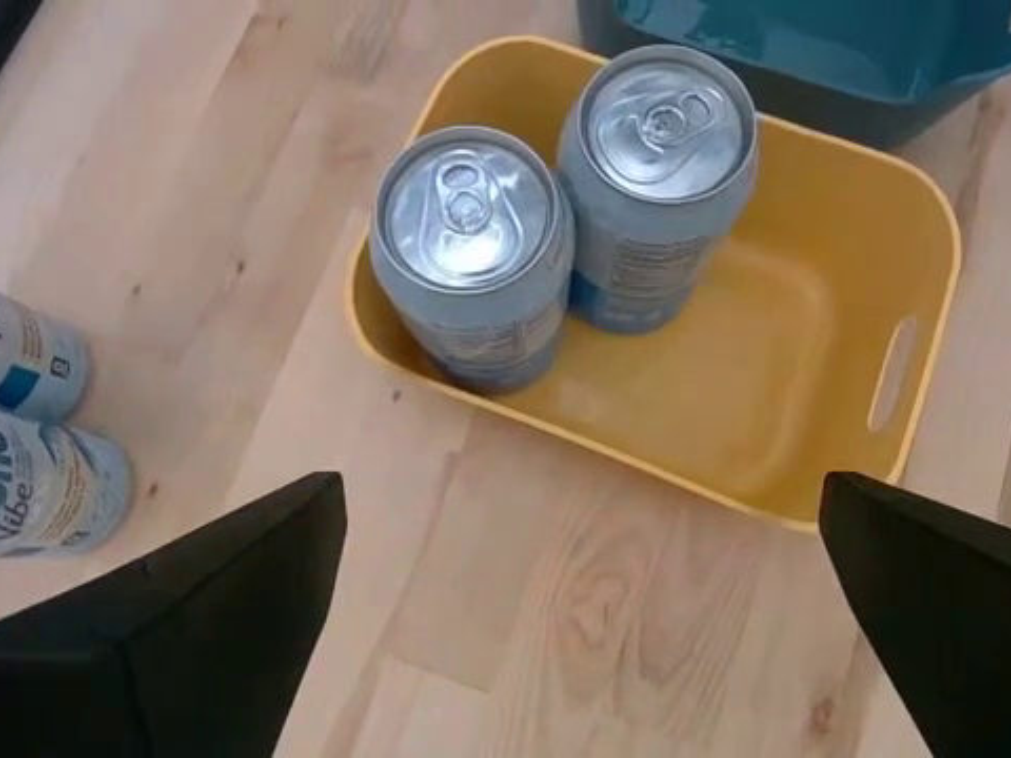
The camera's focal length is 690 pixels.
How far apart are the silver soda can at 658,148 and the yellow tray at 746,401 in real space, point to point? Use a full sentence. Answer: The silver soda can at 658,148 and the yellow tray at 746,401 sit about 14.7 centimetres from each other.
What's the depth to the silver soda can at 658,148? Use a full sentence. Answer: In this image, the depth of the silver soda can at 658,148 is roughly 20.5 centimetres.
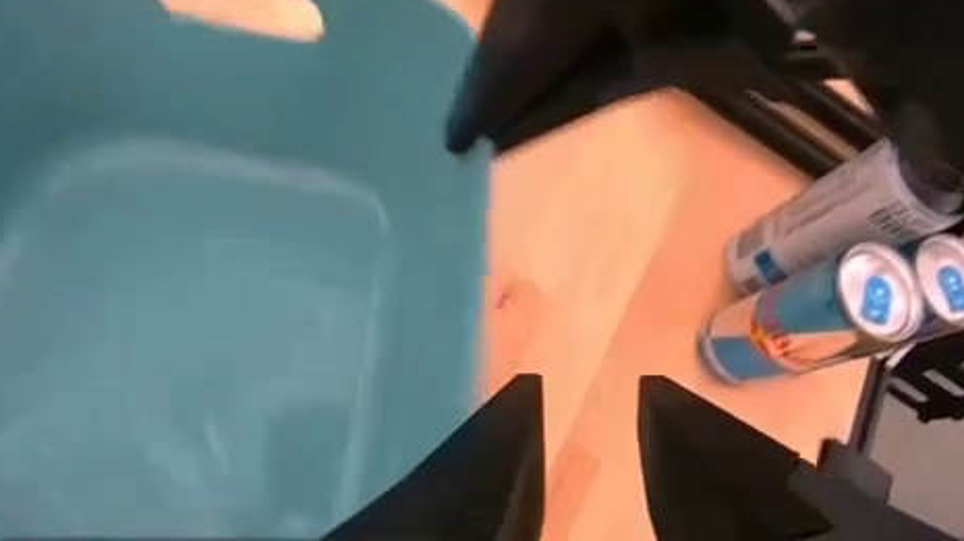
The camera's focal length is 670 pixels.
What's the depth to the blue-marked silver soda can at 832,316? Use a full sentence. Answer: In this image, the depth of the blue-marked silver soda can at 832,316 is roughly 33.9 centimetres.
